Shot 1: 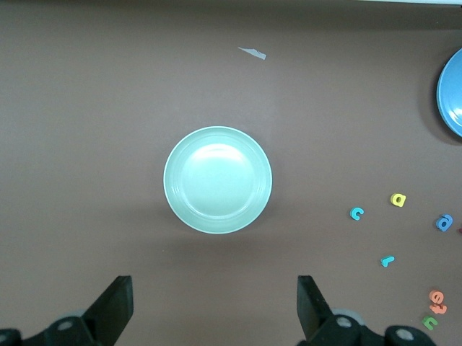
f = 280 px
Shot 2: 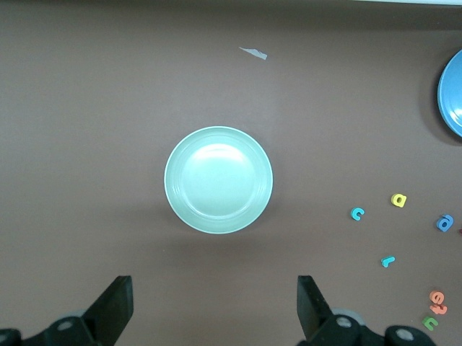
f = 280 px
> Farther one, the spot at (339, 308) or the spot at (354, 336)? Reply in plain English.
That would be the spot at (339, 308).
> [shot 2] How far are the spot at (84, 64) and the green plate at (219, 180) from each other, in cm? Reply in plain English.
Around 32.6 cm, point to point.
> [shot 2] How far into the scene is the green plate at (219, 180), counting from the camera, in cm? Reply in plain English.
I'd estimate 52.8 cm.
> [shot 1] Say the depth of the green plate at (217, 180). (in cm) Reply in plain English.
Somewhere near 52.8 cm.
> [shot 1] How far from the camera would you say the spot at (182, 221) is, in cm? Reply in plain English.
Approximately 53.7 cm.
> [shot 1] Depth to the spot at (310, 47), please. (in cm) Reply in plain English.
About 53.1 cm from the camera.
